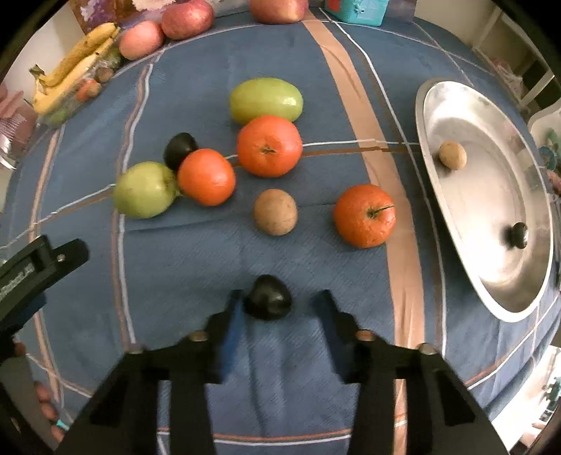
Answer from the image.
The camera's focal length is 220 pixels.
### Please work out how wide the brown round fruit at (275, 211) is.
0.024 m

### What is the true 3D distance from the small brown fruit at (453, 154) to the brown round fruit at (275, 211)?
0.130 m

